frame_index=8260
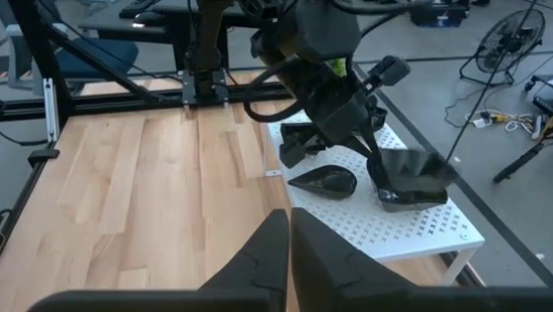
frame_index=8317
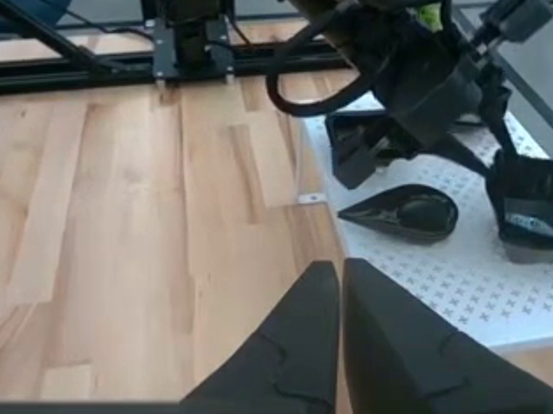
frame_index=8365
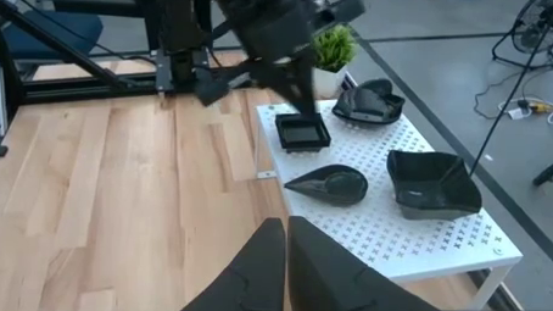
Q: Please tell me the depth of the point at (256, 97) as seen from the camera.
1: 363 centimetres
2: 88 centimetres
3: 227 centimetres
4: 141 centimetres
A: 2
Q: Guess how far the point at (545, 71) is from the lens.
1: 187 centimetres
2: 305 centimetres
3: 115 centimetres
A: 2
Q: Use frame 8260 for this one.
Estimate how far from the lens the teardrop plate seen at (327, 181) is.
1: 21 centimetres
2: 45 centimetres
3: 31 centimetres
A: 2
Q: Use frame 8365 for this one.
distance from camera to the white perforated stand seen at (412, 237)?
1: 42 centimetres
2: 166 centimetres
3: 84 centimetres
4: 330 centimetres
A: 1
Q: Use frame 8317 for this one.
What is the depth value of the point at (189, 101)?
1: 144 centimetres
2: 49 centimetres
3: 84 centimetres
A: 3
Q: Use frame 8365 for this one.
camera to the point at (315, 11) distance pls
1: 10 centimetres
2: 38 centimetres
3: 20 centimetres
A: 2
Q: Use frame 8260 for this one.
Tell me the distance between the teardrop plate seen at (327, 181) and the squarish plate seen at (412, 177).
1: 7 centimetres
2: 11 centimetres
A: 2
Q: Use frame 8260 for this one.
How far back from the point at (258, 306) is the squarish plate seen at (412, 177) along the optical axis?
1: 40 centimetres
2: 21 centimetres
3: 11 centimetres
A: 1
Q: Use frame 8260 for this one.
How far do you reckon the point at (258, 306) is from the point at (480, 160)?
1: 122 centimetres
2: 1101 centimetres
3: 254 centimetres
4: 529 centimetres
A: 3
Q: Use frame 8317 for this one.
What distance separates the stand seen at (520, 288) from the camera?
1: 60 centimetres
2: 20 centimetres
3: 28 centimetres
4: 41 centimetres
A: 4
